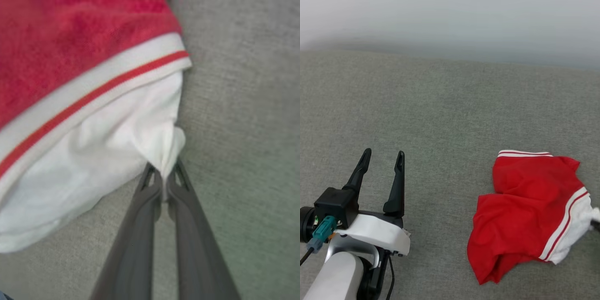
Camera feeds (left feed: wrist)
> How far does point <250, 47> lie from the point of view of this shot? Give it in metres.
0.097 m
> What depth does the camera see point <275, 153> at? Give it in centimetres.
9.7 cm
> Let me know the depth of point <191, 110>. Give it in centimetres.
10.5 cm
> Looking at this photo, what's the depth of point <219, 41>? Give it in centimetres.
10.0 cm
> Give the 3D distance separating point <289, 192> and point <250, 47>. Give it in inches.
2.9 in
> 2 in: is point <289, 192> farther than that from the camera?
Yes
